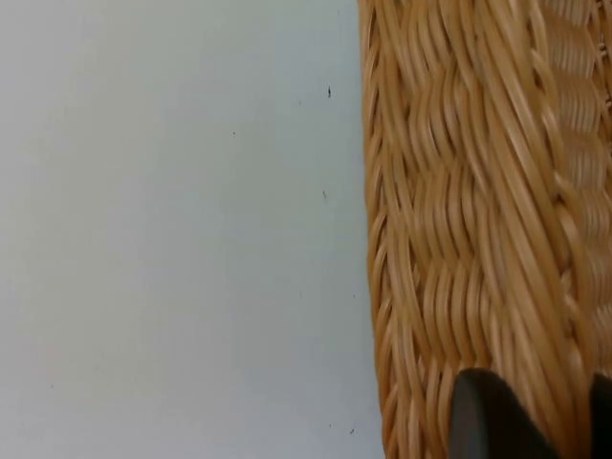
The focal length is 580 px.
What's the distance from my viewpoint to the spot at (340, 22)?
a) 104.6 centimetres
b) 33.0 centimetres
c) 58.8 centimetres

b)

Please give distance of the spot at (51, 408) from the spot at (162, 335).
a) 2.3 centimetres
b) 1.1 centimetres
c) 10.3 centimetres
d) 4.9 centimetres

d)

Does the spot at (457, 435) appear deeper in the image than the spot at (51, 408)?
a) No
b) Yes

a)

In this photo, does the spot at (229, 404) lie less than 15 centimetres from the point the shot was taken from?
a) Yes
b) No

b)

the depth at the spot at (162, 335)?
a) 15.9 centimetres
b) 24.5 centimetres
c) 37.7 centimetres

b)

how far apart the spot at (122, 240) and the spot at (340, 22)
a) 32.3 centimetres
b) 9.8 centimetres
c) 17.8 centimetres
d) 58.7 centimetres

c)

